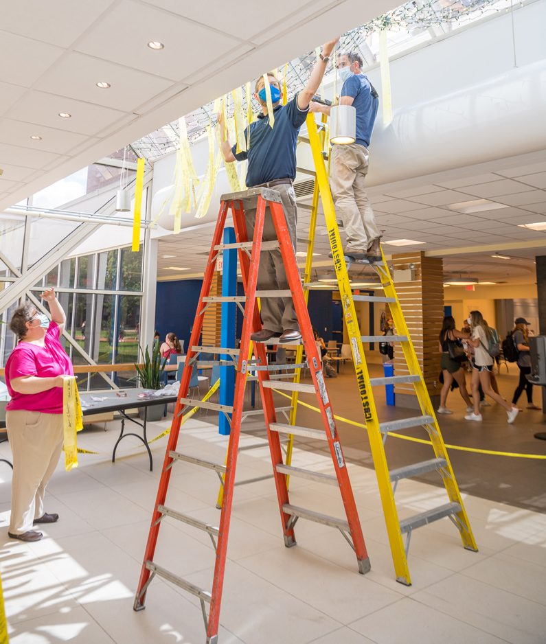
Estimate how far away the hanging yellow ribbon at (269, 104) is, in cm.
275.6
